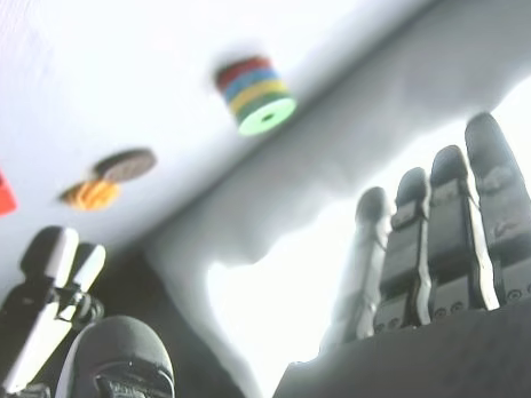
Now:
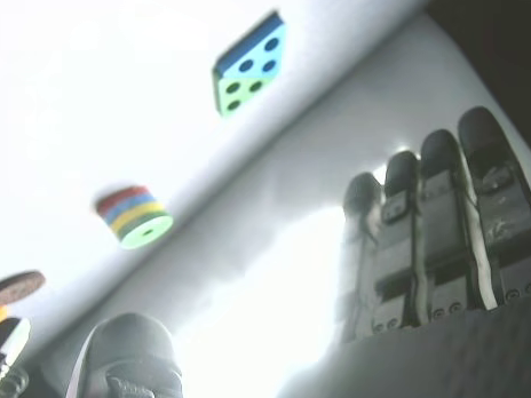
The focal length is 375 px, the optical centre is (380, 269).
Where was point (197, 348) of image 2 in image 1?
[295, 256]
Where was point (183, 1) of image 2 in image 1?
out of view
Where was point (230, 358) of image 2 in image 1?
[328, 272]
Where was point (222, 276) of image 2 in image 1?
[330, 183]
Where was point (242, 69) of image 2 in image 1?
out of view
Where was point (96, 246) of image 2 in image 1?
[208, 130]
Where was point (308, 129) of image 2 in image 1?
[460, 6]
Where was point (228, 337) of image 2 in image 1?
[328, 251]
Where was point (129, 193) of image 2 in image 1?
[253, 65]
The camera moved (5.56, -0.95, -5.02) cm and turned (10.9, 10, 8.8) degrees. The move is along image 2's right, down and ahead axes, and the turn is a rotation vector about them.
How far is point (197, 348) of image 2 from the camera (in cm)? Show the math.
Match in image 1: (295, 256)
Lens distortion: small
Without the rotation = (295, 256) rotated by (-10.9, -10, -8.8) degrees = (225, 349)
Shift in x = 225 - 197 = 28 px
Pixels from centre = 225 - 380 = -155 px
Depth = (focal length * move right - pixels from centre * move ahead) / shift = (375 * 5.56 - (-155) * (-5.02)) / 28 = (2085 - 778.1) / 28 = 1306.9 / 28 = 46.7 cm
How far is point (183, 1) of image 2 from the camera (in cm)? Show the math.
Match in image 1: out of view, so can't triangulate
Depth by eye ~ 18.0 cm
